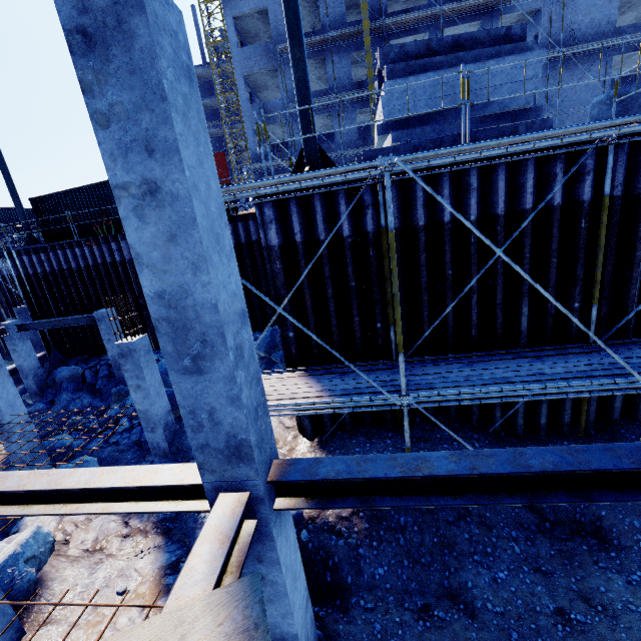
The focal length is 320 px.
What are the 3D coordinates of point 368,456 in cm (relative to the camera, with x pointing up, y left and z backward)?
(-144, -51, -340)

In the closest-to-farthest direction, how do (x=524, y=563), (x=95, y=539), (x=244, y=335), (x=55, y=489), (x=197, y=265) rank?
(x=197, y=265) < (x=244, y=335) < (x=55, y=489) < (x=524, y=563) < (x=95, y=539)

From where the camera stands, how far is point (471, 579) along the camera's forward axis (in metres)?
5.17

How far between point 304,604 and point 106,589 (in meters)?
4.67

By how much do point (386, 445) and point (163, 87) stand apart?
23.7 feet

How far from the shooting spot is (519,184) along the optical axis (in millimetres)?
6090

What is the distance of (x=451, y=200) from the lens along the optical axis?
6.25 metres

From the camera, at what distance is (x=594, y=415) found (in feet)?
23.8

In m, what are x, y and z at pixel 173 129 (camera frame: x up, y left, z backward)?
(1.33, 1.02, -2.24)

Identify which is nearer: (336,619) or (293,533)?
(293,533)

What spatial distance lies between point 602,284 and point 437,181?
3.91 m

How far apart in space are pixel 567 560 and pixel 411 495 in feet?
14.6

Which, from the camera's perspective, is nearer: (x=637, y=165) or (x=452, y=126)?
(x=637, y=165)

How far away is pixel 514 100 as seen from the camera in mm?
8336

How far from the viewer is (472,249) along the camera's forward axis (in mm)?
6445

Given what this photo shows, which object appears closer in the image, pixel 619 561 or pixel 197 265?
pixel 197 265

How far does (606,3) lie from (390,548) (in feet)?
122

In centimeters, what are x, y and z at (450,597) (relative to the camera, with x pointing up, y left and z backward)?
(-440, -206, -510)

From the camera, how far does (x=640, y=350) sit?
20.5ft

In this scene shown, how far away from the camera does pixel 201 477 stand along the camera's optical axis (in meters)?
3.17

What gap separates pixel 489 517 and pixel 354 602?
9.24 feet

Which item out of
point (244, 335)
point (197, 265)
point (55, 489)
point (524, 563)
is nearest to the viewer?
point (197, 265)

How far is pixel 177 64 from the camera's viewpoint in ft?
7.79
